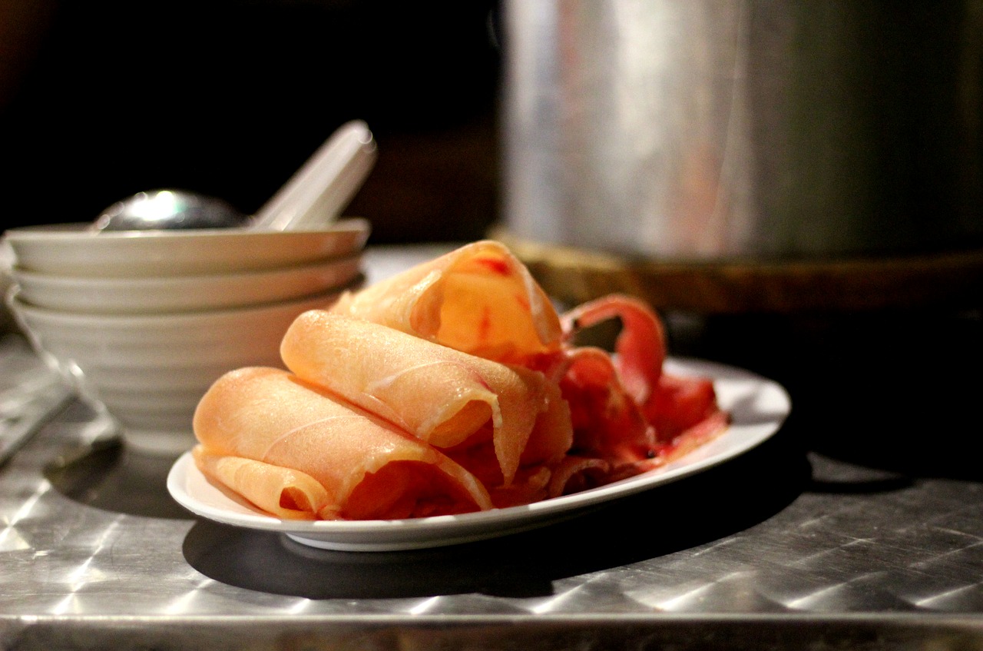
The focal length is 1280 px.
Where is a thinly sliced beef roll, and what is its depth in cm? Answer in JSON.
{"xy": [320, 450], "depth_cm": 40.0}
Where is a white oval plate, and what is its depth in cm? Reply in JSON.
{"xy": [428, 532], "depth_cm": 38.6}
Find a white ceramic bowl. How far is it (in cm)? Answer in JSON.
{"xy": [184, 287], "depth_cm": 48.5}
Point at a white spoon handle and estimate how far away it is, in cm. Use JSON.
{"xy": [322, 182], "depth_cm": 57.9}
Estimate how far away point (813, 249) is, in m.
0.613
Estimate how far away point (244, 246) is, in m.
0.491
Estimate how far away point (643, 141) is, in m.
0.629
